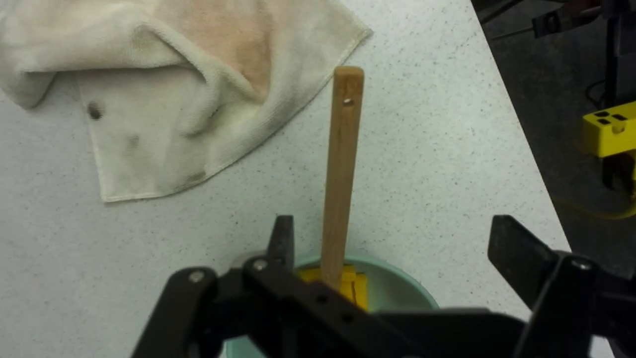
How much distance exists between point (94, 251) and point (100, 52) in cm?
19.3

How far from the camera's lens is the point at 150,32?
0.886ft

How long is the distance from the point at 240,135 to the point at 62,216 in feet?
0.631

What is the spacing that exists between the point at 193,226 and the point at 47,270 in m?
0.157

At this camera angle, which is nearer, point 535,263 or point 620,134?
point 535,263

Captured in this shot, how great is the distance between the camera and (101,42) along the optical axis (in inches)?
10.40

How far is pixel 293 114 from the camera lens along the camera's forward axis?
12.08 inches

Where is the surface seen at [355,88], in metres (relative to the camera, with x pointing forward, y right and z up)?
(0.151, 0.015, 0.038)

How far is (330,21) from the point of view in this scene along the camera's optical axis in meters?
0.293

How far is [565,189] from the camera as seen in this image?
4.050 ft

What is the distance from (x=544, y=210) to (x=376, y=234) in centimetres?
15.2

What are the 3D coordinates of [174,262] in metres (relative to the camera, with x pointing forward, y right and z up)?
(0.353, -0.141, -0.080)

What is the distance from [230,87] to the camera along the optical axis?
0.959 feet

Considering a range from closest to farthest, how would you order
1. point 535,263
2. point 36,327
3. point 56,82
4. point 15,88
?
point 535,263 → point 15,88 → point 56,82 → point 36,327

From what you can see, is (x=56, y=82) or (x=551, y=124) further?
(x=551, y=124)

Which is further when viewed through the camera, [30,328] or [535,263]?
[30,328]

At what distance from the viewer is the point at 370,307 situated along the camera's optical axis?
0.337 m

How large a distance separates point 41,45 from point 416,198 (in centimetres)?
31.6

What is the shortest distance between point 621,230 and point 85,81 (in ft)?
5.165

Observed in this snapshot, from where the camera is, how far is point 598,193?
1231 millimetres

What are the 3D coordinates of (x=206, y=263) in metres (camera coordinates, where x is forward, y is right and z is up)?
(0.353, -0.109, -0.081)

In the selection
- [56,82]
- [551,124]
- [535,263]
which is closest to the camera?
[535,263]

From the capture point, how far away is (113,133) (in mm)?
321
